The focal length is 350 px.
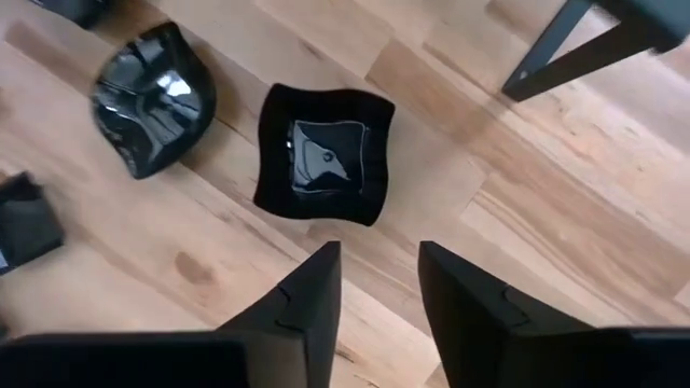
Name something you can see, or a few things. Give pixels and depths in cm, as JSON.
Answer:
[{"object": "rounder plate", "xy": [152, 98], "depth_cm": 24.5}, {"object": "wavy-edged square plate", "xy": [325, 156], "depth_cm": 26.2}]

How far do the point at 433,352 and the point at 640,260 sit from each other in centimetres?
17.4

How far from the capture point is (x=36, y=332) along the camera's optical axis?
28.5 centimetres

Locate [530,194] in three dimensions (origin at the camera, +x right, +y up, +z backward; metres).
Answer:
(0.136, 0.000, -0.263)

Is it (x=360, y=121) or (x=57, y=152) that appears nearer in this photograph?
(x=360, y=121)

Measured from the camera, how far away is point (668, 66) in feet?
0.831

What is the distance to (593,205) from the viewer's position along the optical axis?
262 mm

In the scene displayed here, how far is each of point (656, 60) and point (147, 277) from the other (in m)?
0.422

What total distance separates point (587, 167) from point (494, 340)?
0.835 ft

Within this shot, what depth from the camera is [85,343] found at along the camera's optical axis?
3.4 cm

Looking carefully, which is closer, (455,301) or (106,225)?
(455,301)

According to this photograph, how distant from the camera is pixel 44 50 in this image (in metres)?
0.268

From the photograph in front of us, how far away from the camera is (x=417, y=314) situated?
0.273 metres

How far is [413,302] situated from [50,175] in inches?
12.03

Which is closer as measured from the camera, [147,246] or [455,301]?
[455,301]

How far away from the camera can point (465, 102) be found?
0.259 meters

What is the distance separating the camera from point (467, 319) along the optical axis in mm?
71

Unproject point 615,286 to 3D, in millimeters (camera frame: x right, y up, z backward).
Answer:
(203, -71, -266)
